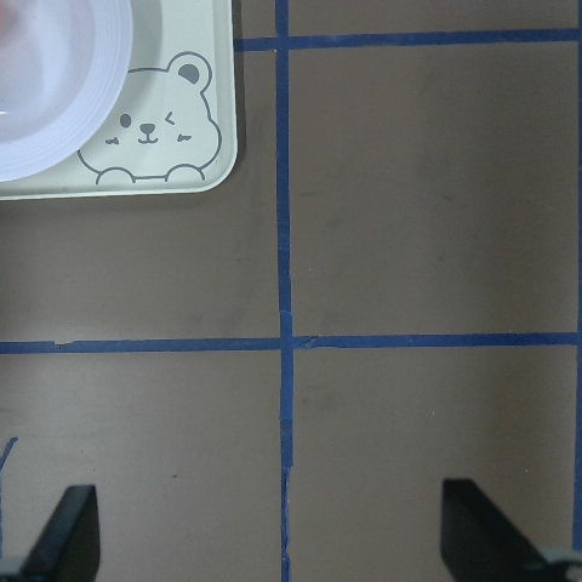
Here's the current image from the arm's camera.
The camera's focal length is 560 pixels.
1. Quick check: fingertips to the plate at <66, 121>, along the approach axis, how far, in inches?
12.1 inches
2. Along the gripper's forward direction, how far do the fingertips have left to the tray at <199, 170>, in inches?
11.9 inches
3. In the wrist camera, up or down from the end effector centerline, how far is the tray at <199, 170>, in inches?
Up: 5.0 inches
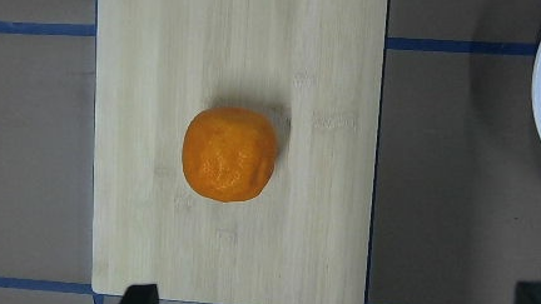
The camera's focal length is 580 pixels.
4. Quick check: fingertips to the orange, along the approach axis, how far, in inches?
10.8 inches
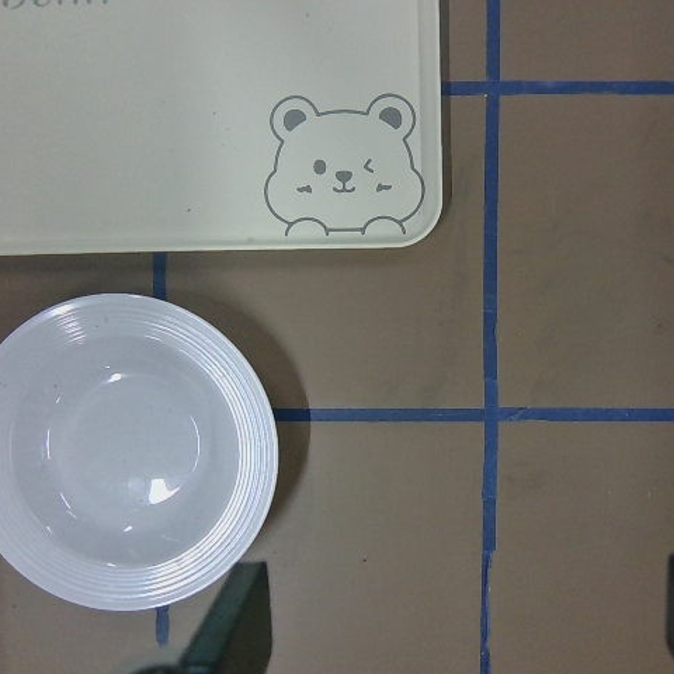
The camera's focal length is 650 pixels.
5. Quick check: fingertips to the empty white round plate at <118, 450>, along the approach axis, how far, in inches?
12.6 inches
